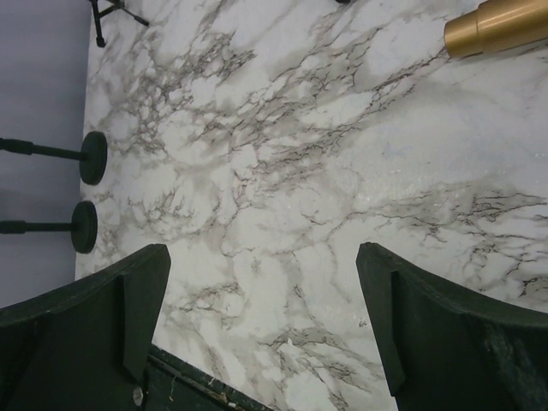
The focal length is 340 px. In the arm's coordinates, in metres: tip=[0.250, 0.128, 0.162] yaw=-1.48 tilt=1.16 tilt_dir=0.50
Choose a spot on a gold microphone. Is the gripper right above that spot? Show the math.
Gold microphone: at (503, 25)
Spot straight below the gripper: (399, 249)
Offset right in the image ~ 0.083 m
Offset up in the image ~ 0.131 m
Image right, in the arm's axes = (cos(yaw), sin(yaw)) = (cos(-1.48), sin(-1.48)) = (0.091, -0.996)
Image up, in the arm's axes = (-sin(yaw), cos(yaw)) = (0.996, 0.091)
Move = offset right * image right + offset up * image up = 0.083 * (0.091, -0.996) + 0.131 * (0.996, 0.091) = (0.138, -0.071) m
New position = tip + move = (0.250, 0.128) + (0.138, -0.071) = (0.388, 0.057) m
Distance to move = sqrt(0.138**2 + (-0.071)**2) = 0.155 m
Lined up (within 0.02 m)? 0.155 >= 0.02, so no
